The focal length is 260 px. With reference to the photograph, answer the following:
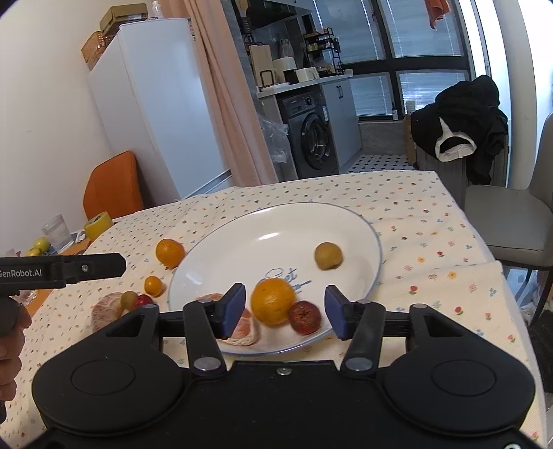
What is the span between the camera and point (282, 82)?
1811 mm

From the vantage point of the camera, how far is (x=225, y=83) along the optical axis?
3.594ft

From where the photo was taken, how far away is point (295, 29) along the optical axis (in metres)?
2.189

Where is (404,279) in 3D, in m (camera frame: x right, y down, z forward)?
(0.107, 0.045, 0.209)

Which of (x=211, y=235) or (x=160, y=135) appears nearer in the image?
(x=211, y=235)

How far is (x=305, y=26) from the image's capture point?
2203mm

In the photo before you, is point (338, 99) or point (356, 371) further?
point (338, 99)

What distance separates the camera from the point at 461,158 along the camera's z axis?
0.858 m

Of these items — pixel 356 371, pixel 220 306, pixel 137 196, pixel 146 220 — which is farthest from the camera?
pixel 137 196

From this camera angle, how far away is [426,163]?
97.8 centimetres

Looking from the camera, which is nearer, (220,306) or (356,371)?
(356,371)

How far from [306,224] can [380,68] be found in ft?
8.600

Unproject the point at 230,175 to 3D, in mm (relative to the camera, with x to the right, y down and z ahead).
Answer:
(-276, -274, 1297)

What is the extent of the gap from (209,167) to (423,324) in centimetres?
121.8

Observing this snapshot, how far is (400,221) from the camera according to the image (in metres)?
0.294

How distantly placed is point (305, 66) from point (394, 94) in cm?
98.9

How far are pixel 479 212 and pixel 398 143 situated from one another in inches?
75.36

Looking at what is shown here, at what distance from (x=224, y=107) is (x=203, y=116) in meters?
0.115

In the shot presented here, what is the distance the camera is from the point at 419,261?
0.230 metres

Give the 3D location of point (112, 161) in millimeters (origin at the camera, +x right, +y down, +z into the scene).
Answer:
(-874, -341, 1075)

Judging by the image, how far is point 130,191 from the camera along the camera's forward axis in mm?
1014

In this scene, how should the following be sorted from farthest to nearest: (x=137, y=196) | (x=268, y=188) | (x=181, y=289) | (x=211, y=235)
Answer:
1. (x=137, y=196)
2. (x=268, y=188)
3. (x=211, y=235)
4. (x=181, y=289)

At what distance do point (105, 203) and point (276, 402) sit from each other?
4.685ft
